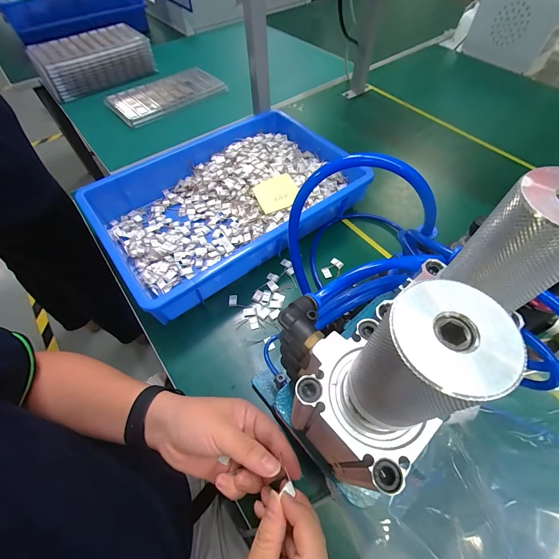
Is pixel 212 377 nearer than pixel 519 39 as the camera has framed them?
Yes

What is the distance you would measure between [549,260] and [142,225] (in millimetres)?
565

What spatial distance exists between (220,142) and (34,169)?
0.413m

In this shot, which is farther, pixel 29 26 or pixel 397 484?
pixel 29 26

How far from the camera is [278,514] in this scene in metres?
0.229

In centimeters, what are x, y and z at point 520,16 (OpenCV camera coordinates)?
(68.4, -74.5, 81.5)

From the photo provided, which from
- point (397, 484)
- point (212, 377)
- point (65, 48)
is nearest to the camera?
point (397, 484)

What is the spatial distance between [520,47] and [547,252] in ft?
3.914

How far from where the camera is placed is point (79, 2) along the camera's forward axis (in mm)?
955

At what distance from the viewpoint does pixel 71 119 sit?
0.834 m

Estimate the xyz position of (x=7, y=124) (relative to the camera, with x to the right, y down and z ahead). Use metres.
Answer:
(-0.537, -0.306, 0.569)

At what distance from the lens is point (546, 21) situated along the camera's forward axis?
2.572 feet

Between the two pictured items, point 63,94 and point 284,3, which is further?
point 284,3

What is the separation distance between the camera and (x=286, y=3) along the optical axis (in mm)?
1200

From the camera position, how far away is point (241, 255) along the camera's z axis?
41.5 cm

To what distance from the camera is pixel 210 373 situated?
0.398 meters

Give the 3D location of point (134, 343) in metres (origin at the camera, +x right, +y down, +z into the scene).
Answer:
(-0.563, 0.248, 1.115)

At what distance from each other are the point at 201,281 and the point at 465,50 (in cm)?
119.4

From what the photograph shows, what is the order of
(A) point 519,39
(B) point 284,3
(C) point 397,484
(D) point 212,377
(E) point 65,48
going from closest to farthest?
(C) point 397,484, (D) point 212,377, (E) point 65,48, (A) point 519,39, (B) point 284,3

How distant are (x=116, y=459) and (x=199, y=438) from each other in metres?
0.165

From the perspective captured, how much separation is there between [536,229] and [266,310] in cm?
37.9

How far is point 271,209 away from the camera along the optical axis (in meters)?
0.500

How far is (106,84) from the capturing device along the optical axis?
0.820 meters
